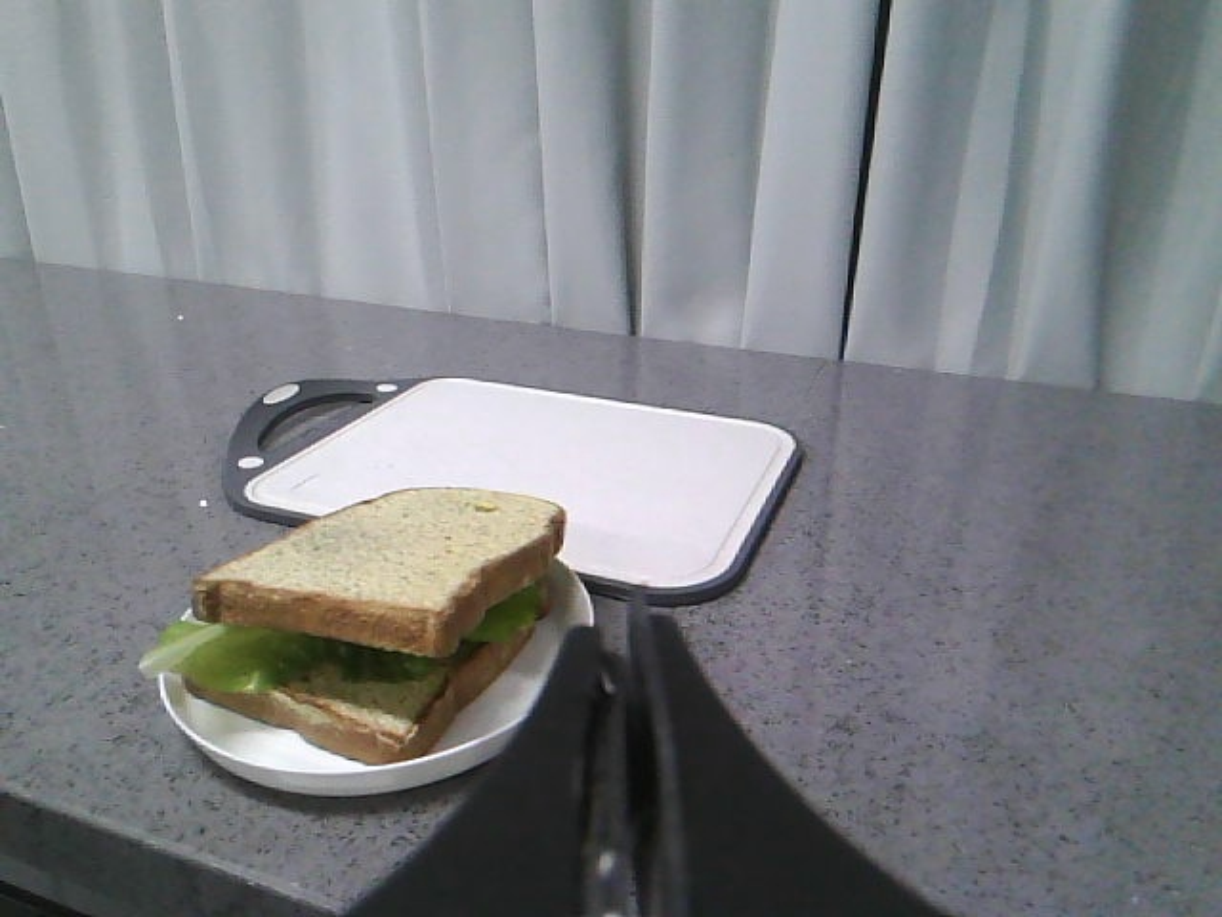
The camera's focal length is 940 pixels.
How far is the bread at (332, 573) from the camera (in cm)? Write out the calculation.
Physical size ≈ 13.4 cm
Endpoints: (205, 573), (543, 573)
Apparent size = 543 − 205 = 338 px
Depth = focal length × physical size ÷ apparent size = 940 × 13.4 ÷ 338 = 37.3 cm
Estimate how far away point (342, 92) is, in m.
0.913
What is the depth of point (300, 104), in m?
0.935
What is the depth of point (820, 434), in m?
0.674
